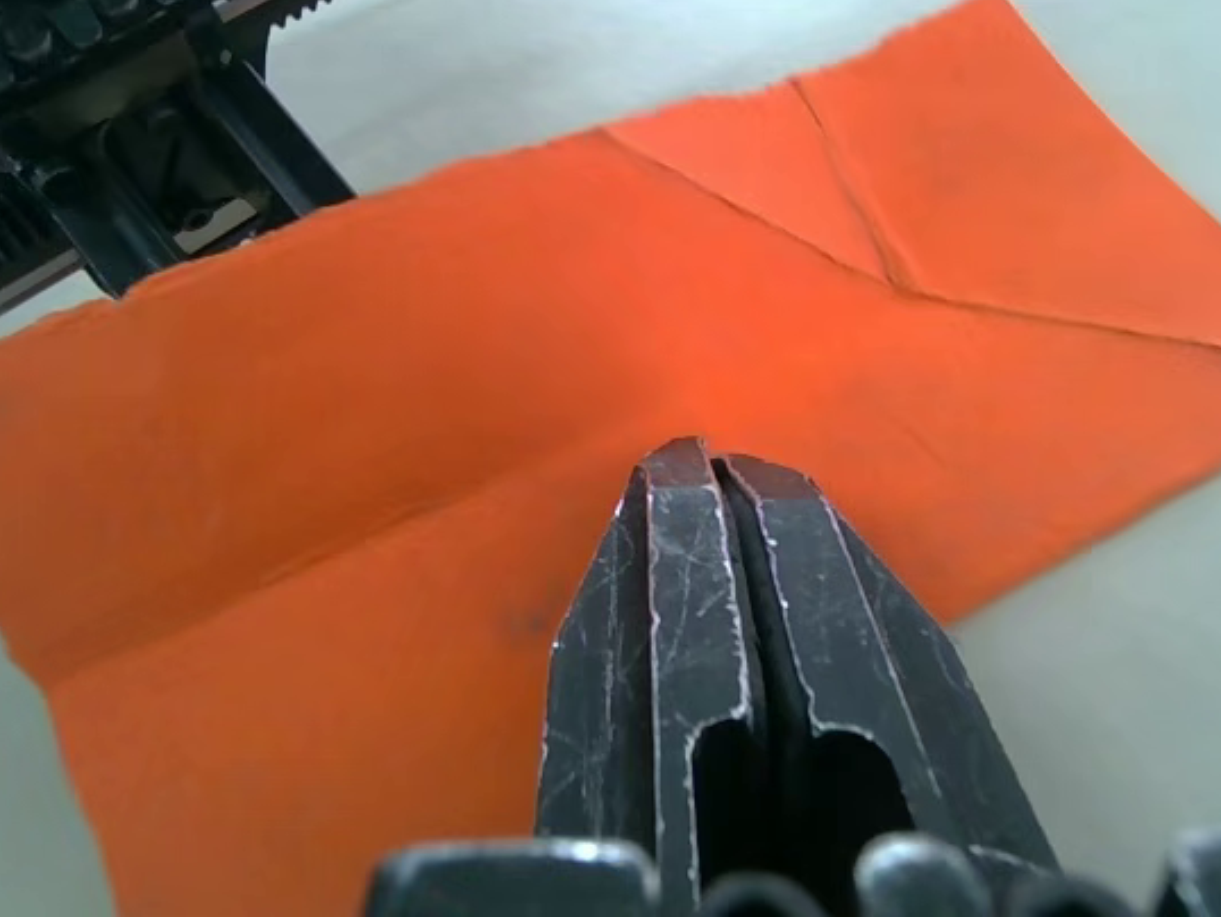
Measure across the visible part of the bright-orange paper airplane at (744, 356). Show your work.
Actual span ≈ 16.0 cm
Opposite edges: (39, 682), (1156, 167)
Span in the image = √((1156 - 39)² + (682 - 167)²) = 1230 px
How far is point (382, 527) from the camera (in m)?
0.106
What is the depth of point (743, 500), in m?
0.079
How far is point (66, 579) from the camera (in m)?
0.100
